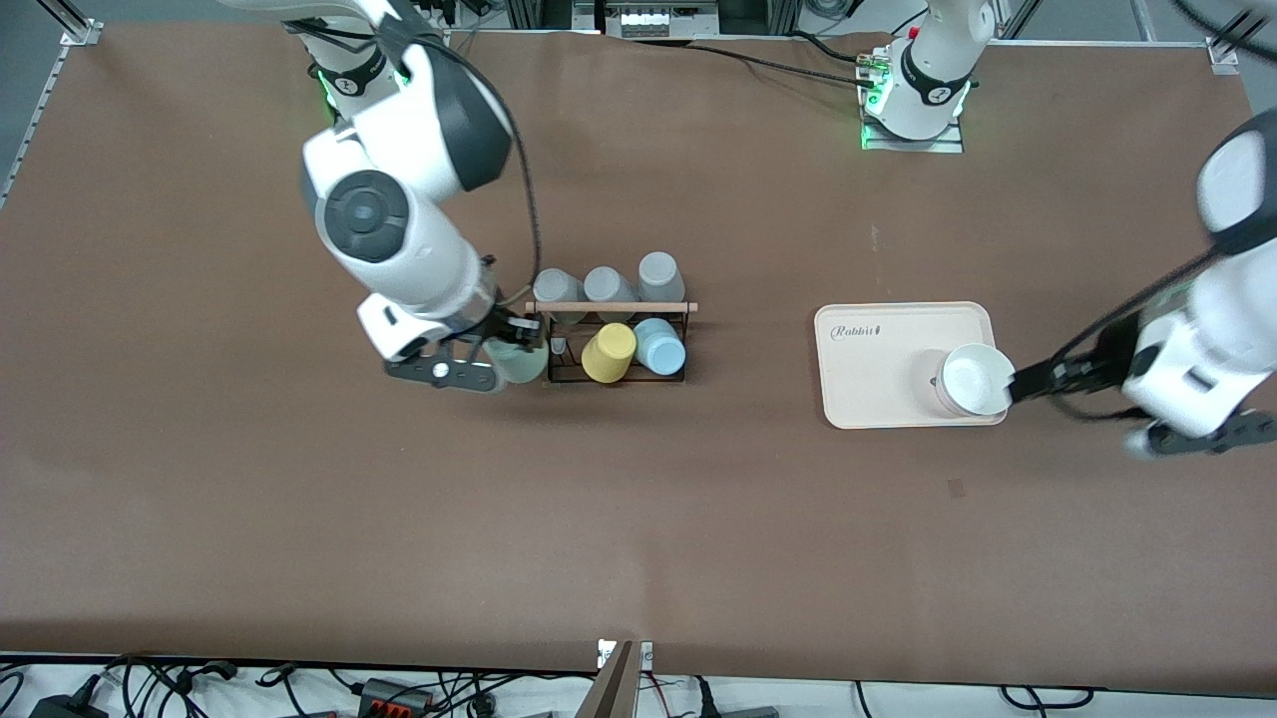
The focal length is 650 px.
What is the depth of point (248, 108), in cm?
128.9
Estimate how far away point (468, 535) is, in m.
1.02
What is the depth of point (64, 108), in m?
1.30
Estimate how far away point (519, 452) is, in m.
1.07
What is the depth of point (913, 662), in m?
0.96
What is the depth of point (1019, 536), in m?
1.02
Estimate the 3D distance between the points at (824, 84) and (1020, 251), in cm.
49.5
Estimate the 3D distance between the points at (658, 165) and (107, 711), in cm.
123.9
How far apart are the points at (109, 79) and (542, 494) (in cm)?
122.9
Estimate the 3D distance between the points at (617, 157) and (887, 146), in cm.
52.3
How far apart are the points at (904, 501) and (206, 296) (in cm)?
125.2
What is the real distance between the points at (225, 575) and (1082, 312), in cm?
148.8
